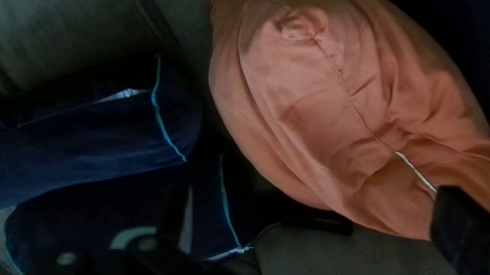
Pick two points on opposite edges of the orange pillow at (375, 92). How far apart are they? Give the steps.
Physical span ~ 25.1 cm
Endpoints: (251, 162), (446, 53)
Span in pixels = sqrt((446 - 251)**2 + (162 - 53)**2) = 223 px
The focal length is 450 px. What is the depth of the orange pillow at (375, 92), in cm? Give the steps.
Distance from the camera = focal length * physical span / span in pixels = 450 * 25.1 / 223 = 50.7 cm
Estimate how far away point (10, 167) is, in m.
0.645
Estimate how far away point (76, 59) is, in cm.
69.7
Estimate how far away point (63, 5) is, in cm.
65.8
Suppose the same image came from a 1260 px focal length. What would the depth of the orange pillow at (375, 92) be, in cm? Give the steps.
Distance from the camera = focal length * physical span / span in pixels = 1260 * 25.1 / 223 = 141.8 cm
